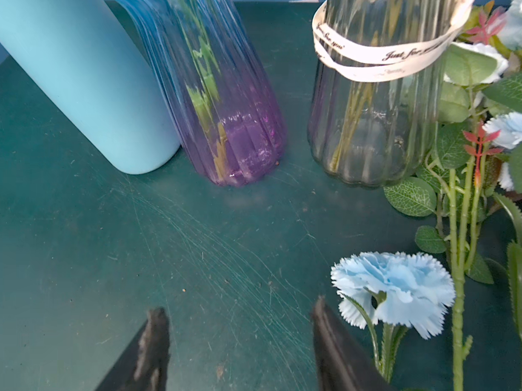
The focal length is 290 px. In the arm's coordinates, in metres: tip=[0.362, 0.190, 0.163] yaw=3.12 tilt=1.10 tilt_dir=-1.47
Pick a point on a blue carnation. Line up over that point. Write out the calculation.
Blue carnation: pixel (394, 291)
Spot straight below the gripper: (284, 362)
Error right in the image ≈ 0.076 m
Error up in the image ≈ 0.032 m
Image right, in the arm's axes = (cos(yaw), sin(yaw)) = (cos(3.12), sin(3.12)) = (-1.000, 0.022)
Image up, in the arm's axes = (-sin(yaw), cos(yaw)) = (-0.022, -1.000)
Move = error right × image right + error up × image up = 0.076 × (-1.000, 0.022) + 0.032 × (-0.022, -1.000) = (-0.077, -0.030) m
New position = tip + move = (0.362, 0.190) + (-0.077, -0.030) = (0.285, 0.160) m
Distance to move = √((-0.077)² + (-0.030)²) = 0.083 m
Lined up before moving (within 0.02 m)? 0.083 ≥ 0.02, so no
